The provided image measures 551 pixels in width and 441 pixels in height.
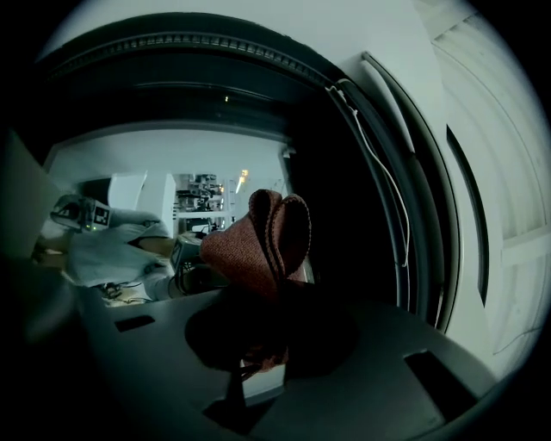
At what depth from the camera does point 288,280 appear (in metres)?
0.098

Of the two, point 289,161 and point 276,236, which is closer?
point 276,236

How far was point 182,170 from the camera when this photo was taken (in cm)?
43.2

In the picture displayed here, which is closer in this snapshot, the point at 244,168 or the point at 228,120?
the point at 228,120

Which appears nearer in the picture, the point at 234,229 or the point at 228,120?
the point at 234,229

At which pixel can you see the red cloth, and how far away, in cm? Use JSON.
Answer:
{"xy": [259, 237], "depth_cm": 10.0}

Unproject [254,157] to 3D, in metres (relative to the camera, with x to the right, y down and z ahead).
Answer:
(-0.080, -0.213, 0.427)

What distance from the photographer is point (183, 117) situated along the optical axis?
209 millimetres

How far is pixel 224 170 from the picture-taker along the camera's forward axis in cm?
48.6

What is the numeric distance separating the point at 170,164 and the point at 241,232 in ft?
1.604

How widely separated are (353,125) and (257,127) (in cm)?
22.7

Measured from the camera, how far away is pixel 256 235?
0.329 feet

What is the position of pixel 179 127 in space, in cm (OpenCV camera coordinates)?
(-23.3, -21.8, 22.9)

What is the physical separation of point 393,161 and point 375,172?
0.038m

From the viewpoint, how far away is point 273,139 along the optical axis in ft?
1.137

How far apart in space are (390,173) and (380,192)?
3.5cm

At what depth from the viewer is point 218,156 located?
389 mm

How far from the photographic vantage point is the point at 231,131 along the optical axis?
0.288 meters
